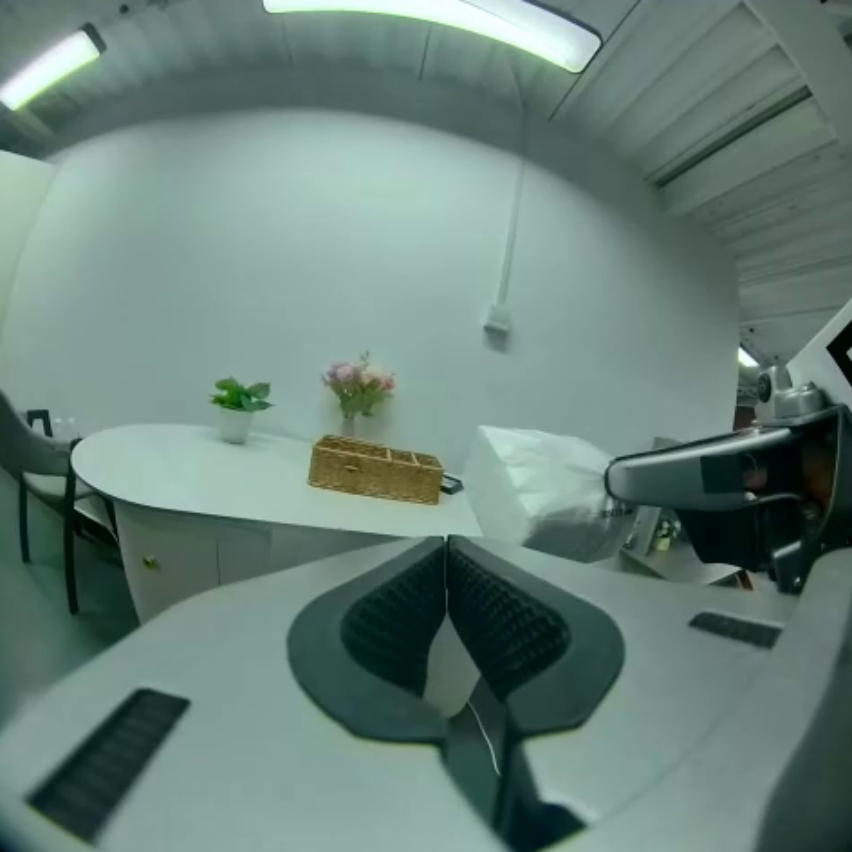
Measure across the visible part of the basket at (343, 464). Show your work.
Real span ≈ 30.5 cm
Edge pixels: (311, 458), (440, 482)
Span in pixels = sqrt((440 - 311)^2 + (482 - 458)^2) = 131 px
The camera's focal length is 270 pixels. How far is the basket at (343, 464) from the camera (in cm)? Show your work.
Depth = focal length * real span / span in pixels = 270 * 30.5 / 131 = 62.9 cm
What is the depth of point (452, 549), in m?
0.101
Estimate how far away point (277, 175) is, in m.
0.813
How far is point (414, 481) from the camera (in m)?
0.627
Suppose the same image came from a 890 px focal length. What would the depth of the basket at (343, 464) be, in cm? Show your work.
Depth = focal length * real span / span in pixels = 890 * 30.5 / 131 = 207.2 cm
